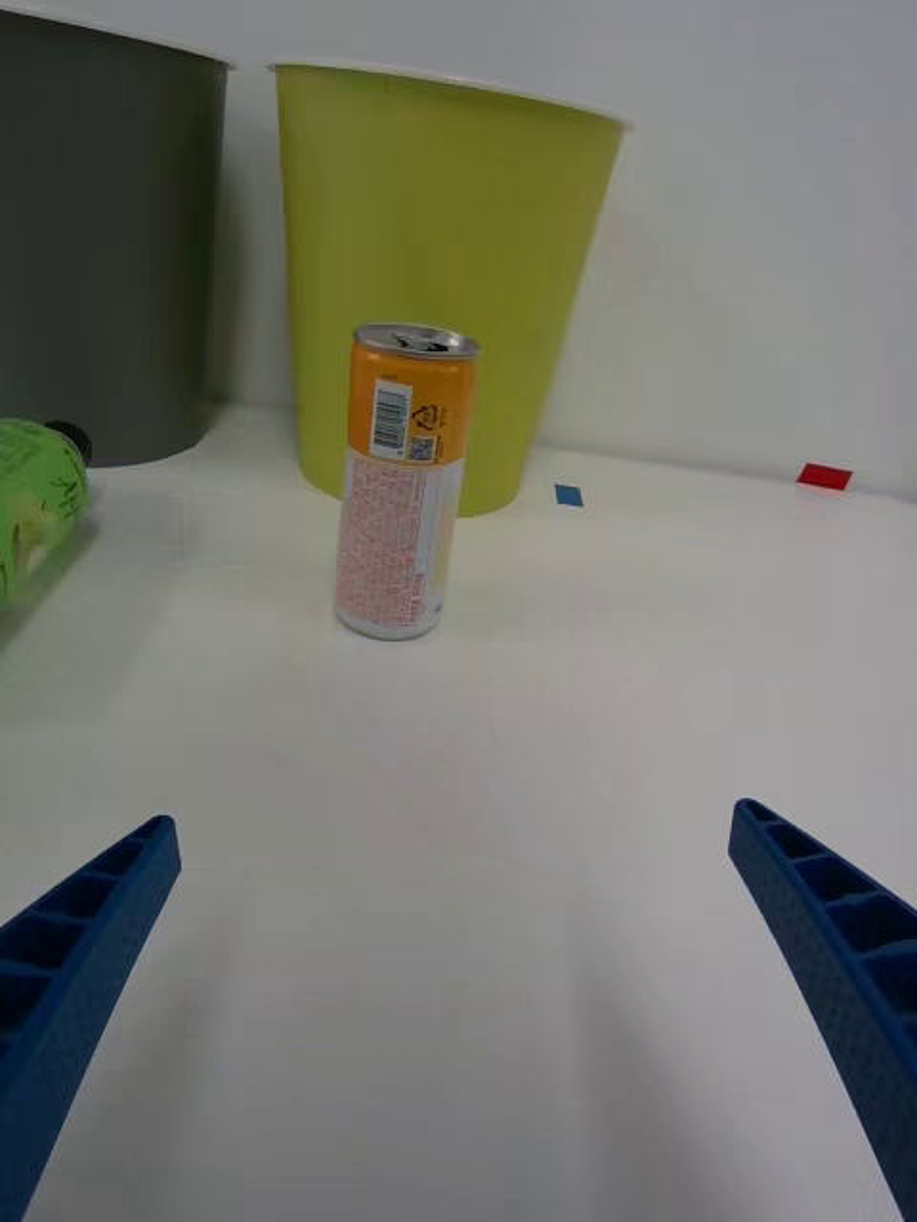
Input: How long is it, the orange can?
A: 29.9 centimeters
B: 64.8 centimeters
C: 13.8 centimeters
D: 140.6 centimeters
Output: C
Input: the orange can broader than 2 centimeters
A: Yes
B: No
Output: A
